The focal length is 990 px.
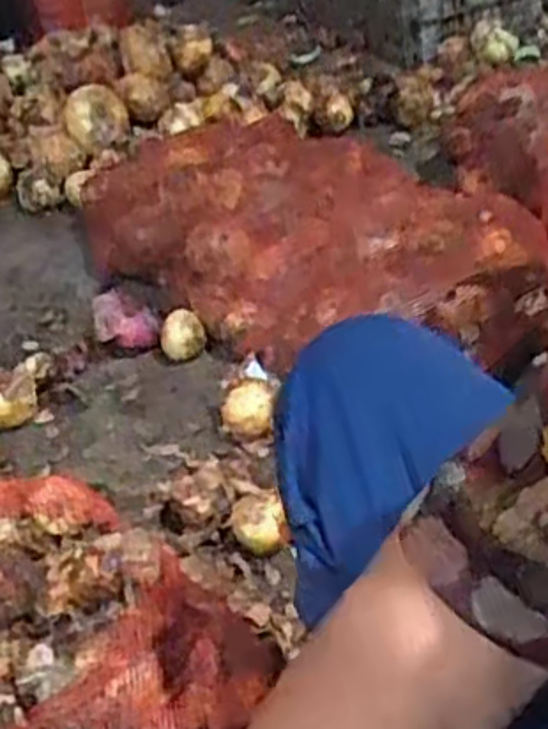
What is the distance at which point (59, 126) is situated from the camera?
166.0cm

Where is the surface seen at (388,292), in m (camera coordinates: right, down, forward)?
(0.132, -0.083, 1.156)

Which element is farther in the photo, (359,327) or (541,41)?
(541,41)

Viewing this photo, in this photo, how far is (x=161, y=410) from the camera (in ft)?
3.983

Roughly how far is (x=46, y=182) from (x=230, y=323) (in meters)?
0.534

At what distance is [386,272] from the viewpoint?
118.7 centimetres

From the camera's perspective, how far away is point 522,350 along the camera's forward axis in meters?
1.158

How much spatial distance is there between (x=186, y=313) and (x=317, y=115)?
55.2cm

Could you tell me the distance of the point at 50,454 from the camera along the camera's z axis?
1.167 metres

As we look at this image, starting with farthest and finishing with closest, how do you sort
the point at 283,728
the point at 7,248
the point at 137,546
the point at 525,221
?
1. the point at 7,248
2. the point at 525,221
3. the point at 137,546
4. the point at 283,728

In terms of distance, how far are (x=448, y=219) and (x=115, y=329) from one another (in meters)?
0.450

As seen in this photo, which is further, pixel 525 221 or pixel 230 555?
pixel 525 221

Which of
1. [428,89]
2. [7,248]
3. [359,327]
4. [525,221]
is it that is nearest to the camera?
[359,327]

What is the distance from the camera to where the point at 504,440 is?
14.08 inches

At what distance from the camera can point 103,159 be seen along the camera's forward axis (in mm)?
1670

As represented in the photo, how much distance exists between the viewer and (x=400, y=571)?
0.382m

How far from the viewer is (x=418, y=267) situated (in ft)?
3.907

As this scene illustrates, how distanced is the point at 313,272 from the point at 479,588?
880mm

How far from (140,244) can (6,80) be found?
65.2cm

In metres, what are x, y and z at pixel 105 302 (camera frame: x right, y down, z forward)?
(-0.223, -0.081, 1.307)

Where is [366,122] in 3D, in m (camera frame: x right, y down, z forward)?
(0.156, -0.406, 1.692)

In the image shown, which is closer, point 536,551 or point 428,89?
point 536,551

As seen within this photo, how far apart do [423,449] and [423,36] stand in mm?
1425
